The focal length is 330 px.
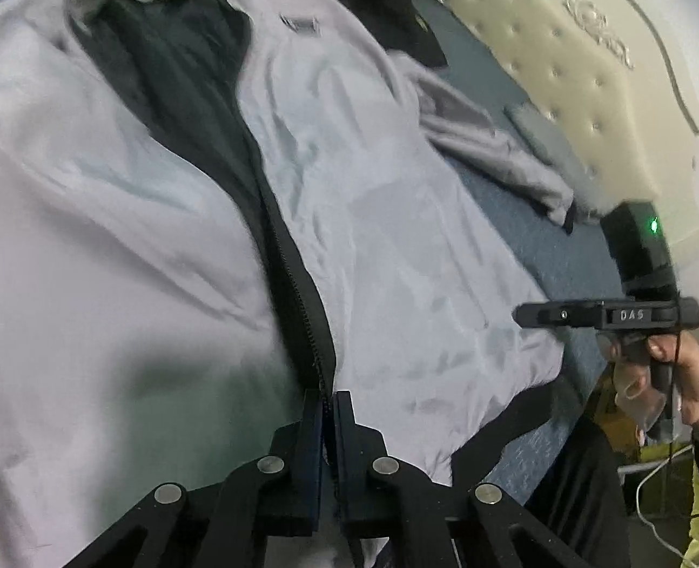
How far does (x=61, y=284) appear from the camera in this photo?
0.317 ft

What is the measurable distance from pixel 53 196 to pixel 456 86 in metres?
0.596

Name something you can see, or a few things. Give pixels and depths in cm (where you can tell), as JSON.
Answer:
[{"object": "floor", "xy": [651, 566]}, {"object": "light grey jacket", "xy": [378, 212], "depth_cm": 20.0}, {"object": "cream tufted headboard", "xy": [566, 51]}]

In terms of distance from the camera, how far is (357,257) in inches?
7.02

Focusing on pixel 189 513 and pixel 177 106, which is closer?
pixel 189 513

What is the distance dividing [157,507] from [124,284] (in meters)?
0.093

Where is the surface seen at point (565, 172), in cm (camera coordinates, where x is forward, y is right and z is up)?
(53.5, 43.4, 23.1)

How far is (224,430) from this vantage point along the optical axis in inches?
4.54

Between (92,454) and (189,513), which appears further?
(92,454)

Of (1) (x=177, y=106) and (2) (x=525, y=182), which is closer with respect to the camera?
(1) (x=177, y=106)

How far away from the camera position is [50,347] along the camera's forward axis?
0.087 metres

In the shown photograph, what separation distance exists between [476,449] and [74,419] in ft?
0.717

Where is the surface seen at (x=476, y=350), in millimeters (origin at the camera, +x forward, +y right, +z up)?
(201, 83, -41)

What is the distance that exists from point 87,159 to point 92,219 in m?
0.039

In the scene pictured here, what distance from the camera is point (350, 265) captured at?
0.564 feet

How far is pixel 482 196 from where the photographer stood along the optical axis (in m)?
0.352

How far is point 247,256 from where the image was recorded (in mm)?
142

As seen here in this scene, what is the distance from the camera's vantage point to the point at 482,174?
37.5cm
